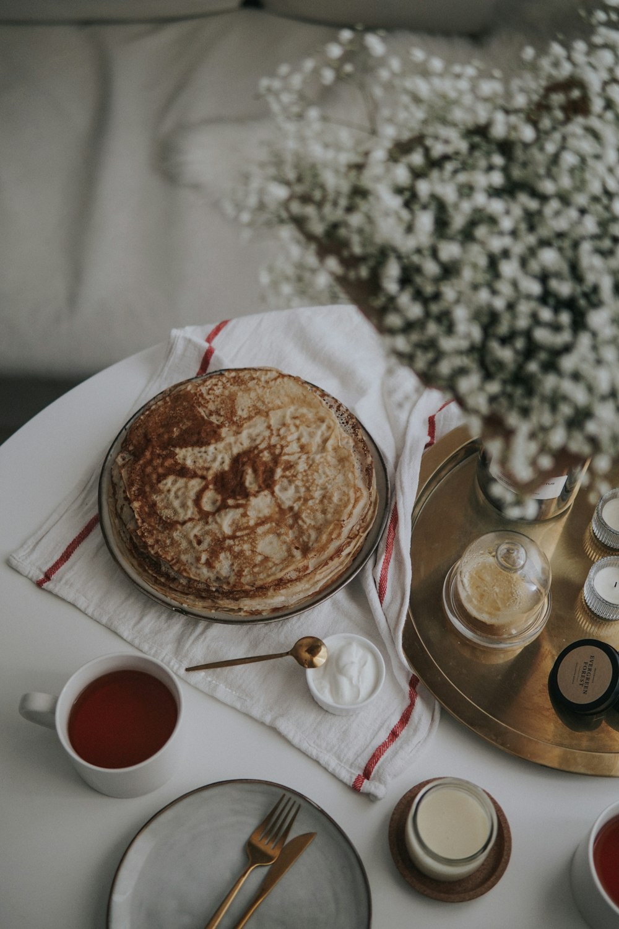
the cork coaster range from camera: 868 mm
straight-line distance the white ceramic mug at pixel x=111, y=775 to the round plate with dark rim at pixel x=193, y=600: 152 mm
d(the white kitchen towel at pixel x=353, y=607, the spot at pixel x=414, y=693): 89 mm
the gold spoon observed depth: 952 mm
